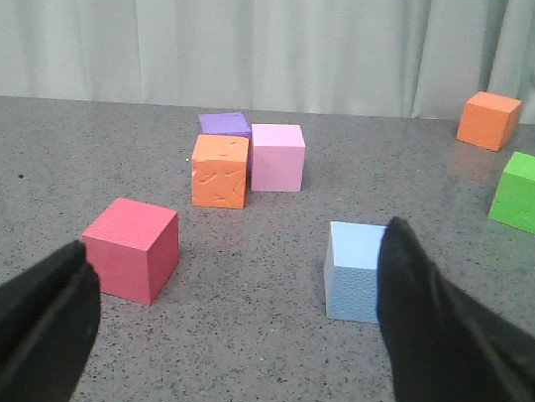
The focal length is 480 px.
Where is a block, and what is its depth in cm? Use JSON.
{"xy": [131, 242], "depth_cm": 39.9}
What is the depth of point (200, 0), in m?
0.72
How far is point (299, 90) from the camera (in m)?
0.78
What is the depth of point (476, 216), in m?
0.56
